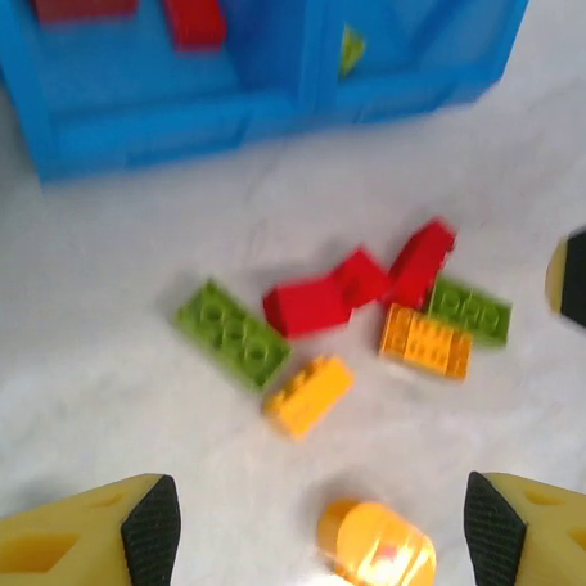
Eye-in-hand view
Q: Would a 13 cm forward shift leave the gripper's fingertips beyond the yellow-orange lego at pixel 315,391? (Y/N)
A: N
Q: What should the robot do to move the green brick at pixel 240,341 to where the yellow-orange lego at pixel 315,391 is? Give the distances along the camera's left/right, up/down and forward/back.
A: Right 4.1 cm, down 2.7 cm, back 0.1 cm
